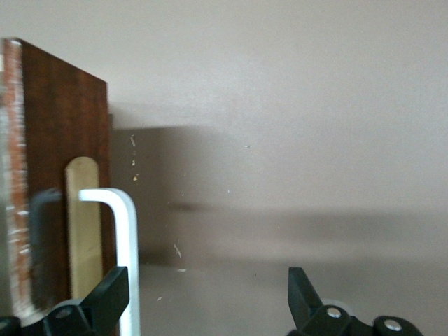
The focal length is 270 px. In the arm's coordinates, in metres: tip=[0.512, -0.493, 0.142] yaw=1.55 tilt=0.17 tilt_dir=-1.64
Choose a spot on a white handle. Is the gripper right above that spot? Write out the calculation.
White handle: pixel (114, 197)
Where the gripper would land: (238, 215)
Error right in the image ≈ -0.066 m
Error up in the image ≈ 0.045 m
Image right, in the arm's axes = (cos(yaw), sin(yaw)) = (cos(1.55), sin(1.55)) = (0.021, 1.000)
Image up, in the arm's axes = (-sin(yaw), cos(yaw)) = (-1.000, 0.021)
Move = error right · image right + error up · image up = -0.066 · (0.021, 1.000) + 0.045 · (-1.000, 0.021) = (-0.046, -0.065) m
New position = tip + move = (0.512, -0.493) + (-0.046, -0.065) = (0.466, -0.558) m
Length of the move = √((-0.046)² + (-0.065)²) = 0.080 m
Lined up (within 0.02 m)? 0.080 ≥ 0.02, so no
